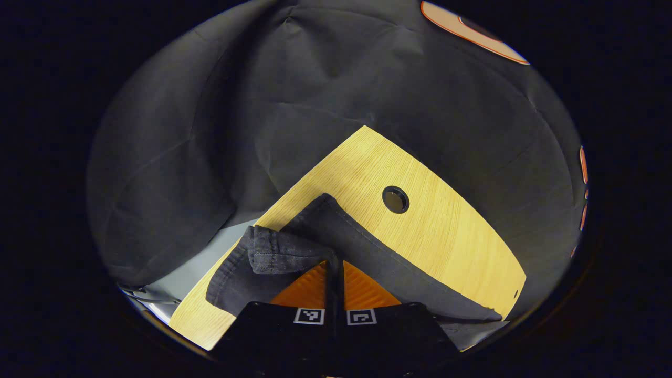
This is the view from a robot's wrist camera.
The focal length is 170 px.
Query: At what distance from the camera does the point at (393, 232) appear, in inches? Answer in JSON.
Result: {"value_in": 9.3}
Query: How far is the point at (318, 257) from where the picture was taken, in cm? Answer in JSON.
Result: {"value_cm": 15.7}
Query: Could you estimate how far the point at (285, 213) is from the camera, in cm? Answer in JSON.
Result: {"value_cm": 20.9}
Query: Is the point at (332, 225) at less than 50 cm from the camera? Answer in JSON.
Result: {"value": true}
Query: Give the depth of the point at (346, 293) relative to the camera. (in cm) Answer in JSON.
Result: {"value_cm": 9.1}
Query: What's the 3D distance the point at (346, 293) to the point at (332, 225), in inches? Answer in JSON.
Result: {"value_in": 4.8}
